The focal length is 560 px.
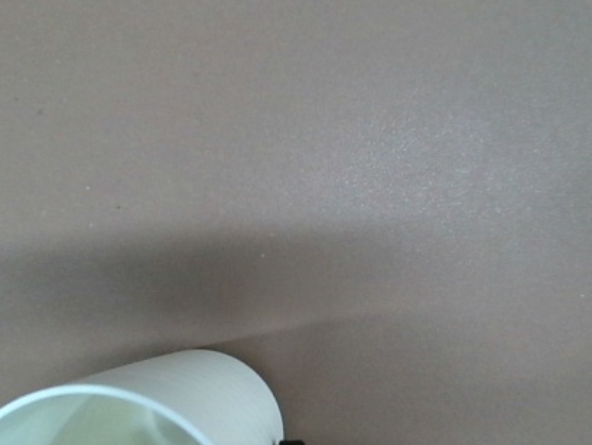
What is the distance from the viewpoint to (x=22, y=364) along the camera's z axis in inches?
7.70

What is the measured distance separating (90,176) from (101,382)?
0.296ft

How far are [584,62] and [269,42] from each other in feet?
0.346

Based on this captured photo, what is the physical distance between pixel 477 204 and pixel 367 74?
5.7cm

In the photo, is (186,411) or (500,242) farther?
(500,242)

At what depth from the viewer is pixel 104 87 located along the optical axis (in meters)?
0.196

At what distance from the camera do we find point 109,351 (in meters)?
0.194

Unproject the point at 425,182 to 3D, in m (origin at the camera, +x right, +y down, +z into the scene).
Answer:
(0.044, -0.013, 0.190)

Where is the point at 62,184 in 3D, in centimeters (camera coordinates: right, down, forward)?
(-8.1, -1.3, 19.6)

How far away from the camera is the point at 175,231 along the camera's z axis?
0.194 m

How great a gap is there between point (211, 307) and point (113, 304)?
0.113ft

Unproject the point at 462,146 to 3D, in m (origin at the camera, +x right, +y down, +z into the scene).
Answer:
(0.056, -0.025, 0.190)

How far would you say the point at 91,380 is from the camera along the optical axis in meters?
0.130

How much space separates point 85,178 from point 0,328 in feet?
0.202

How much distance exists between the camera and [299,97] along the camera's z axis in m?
0.193

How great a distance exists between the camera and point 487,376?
0.188 meters

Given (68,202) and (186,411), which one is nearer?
(186,411)

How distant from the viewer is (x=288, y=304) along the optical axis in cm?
19.2

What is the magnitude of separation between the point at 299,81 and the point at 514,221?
8.7 centimetres

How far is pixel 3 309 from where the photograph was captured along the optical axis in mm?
196
